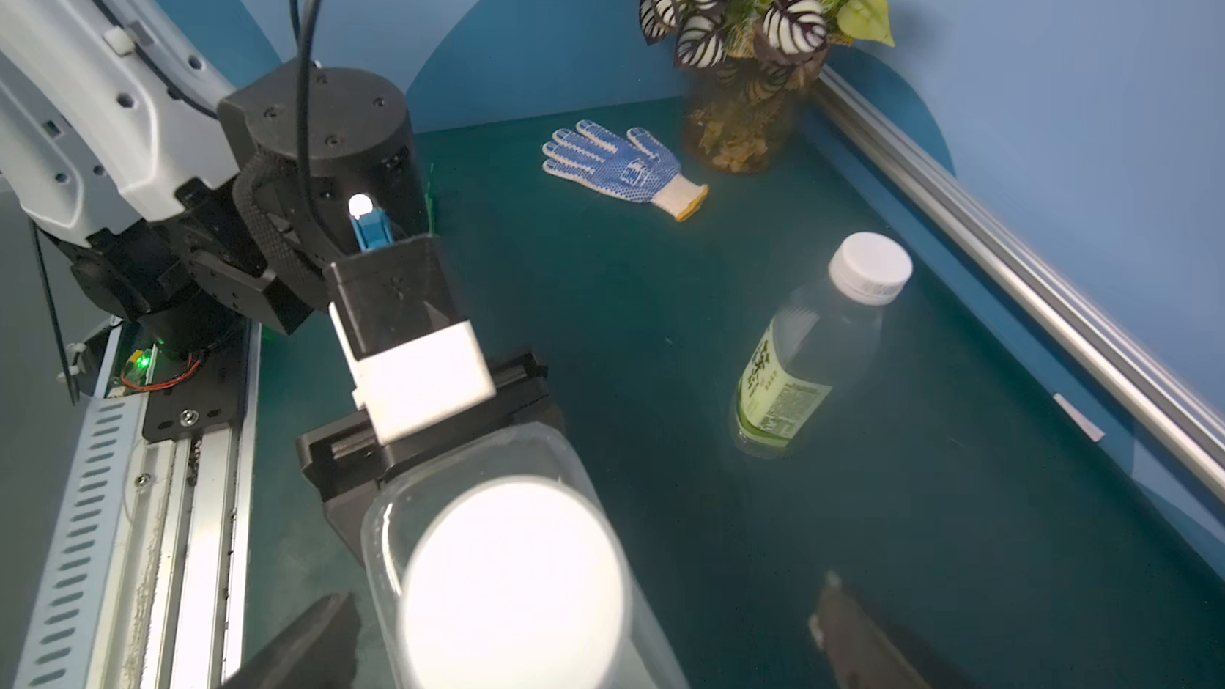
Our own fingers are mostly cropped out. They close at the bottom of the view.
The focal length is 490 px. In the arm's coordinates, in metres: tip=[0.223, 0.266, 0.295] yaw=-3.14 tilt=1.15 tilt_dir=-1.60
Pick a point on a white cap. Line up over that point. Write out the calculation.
White cap: pixel (515, 621)
Going straight down, the gripper lands at: (610, 628)
Gap right in the image ≈ -0.017 m
Gap up in the image ≈ -0.002 m
Image right, in the arm's axes = (cos(yaw), sin(yaw)) = (cos(-3.14), sin(-3.14)) = (-1.000, -0.002)
Image up, in the arm's axes = (-sin(yaw), cos(yaw)) = (0.002, -1.000)
Move = gap right × image right + gap up × image up = -0.017 × (-1.000, -0.002) + (-0.002) × (0.002, -1.000) = (0.017, 0.002) m
Goal = tip + move = (0.223, 0.266) + (0.017, 0.002) = (0.240, 0.268) m
Length of the move = √(0.017² + 0.002²) = 0.017 m
Lined up to begin with (within 0.02 m)? 0.017 < 0.02, so yes
